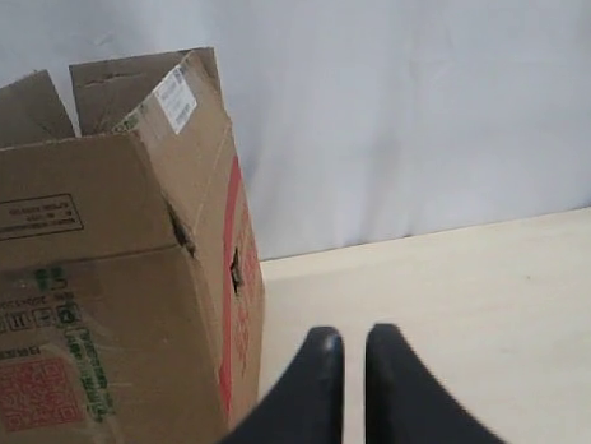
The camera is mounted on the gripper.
Find how much deeper pixel x=329, y=245 is than pixel x=196, y=56 in this image. Roughly is fine. -> 19cm
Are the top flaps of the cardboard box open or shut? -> The top flaps are open and sticking up.
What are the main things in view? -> Cardboard box, pale tabletop, whitish backdrop, dark gripper fingers
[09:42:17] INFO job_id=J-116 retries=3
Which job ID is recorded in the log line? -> J-116
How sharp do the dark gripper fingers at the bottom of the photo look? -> They look blurry and out of focus.
Depth to the point at x=82, y=331, please. Roughly is fine. -> 34cm
How far does pixel x=113, y=251 sit from the point at x=82, y=331? Roughly is fine. -> 5cm
